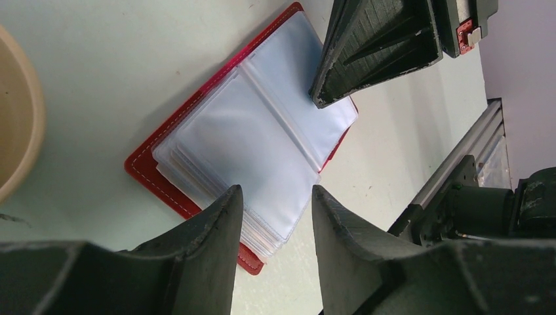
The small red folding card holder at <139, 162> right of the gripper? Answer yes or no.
No
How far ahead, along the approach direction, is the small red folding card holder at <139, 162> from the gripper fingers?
Around 0.6 cm
